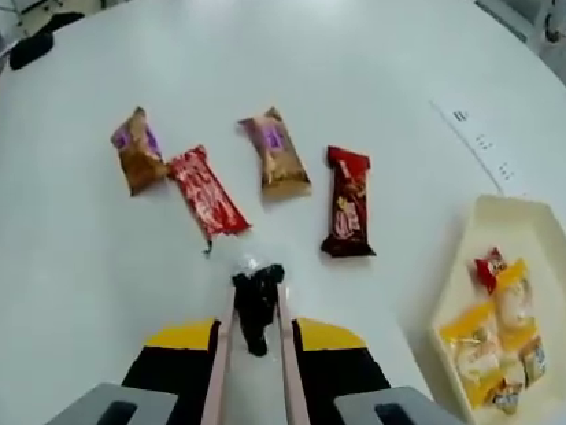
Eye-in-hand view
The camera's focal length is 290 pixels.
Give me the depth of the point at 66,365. approximately 140 mm
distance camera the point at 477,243 approximately 203 mm
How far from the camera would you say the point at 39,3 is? approximately 2159 mm
